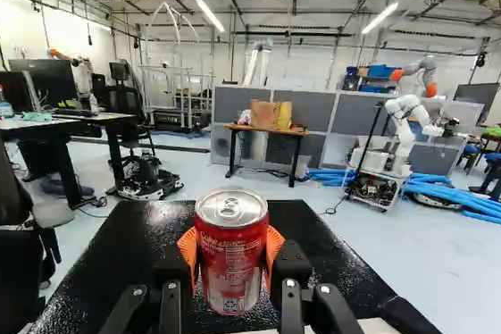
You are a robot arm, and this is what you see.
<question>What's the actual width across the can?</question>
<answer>Approx. 1.9 inches</answer>
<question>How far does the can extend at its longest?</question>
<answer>Approx. 4.5 inches</answer>
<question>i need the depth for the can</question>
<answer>Approx. 6.3 inches</answer>
